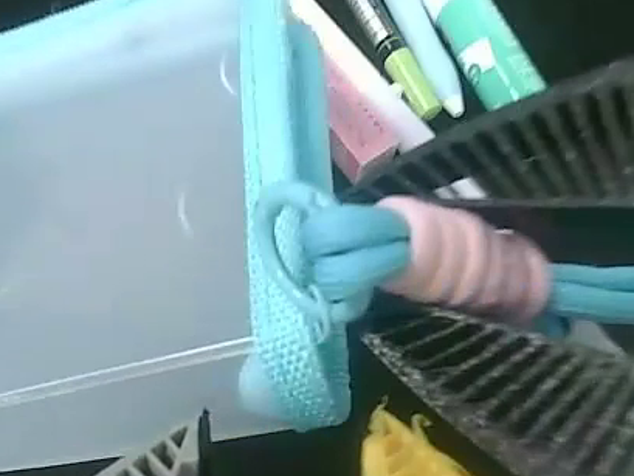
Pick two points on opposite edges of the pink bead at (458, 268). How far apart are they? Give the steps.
Physical span ~ 1.5 cm
Edge pixels: (450, 305), (472, 215)
Apparent span = sqrt((472 - 450)**2 + (305 - 215)**2) = 93 px
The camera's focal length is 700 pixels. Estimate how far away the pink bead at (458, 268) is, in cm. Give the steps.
Distance from the camera = focal length * physical span / apparent span = 700 * 1.5 / 93 = 11.3 cm
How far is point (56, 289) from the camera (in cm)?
22.5
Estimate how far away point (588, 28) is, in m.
0.27
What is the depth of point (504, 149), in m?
0.11
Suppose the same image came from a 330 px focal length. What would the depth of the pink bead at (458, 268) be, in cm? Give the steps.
Distance from the camera = focal length * physical span / apparent span = 330 * 1.5 / 93 = 5.3 cm
